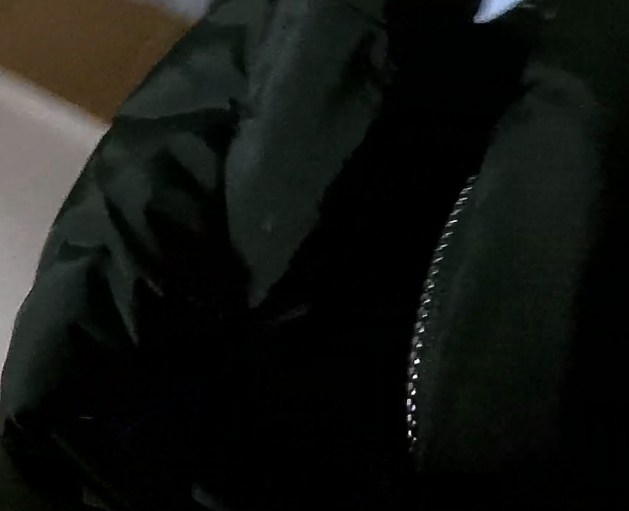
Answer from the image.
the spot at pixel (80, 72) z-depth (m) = 2.21
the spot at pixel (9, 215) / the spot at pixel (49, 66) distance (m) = 0.68
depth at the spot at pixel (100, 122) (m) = 2.46
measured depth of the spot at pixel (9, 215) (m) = 2.21
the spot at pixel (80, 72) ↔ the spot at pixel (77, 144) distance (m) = 0.38
